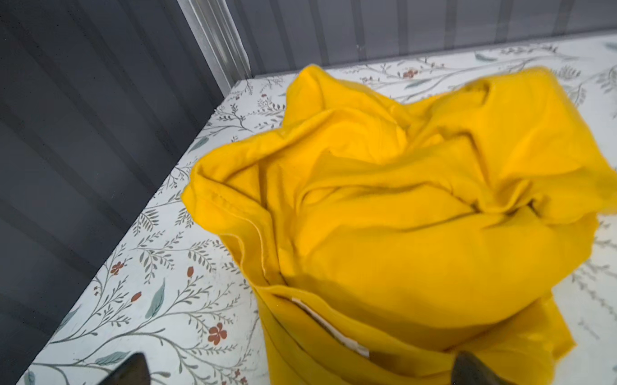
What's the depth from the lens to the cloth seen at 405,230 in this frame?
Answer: 0.173 m
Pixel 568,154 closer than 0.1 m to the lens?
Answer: no
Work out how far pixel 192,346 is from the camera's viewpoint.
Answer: 0.214 m
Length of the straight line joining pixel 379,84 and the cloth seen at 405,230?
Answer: 0.235 m
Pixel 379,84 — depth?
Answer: 0.361 m
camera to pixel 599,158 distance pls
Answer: 0.198 m
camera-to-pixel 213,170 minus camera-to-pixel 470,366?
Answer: 0.109 m
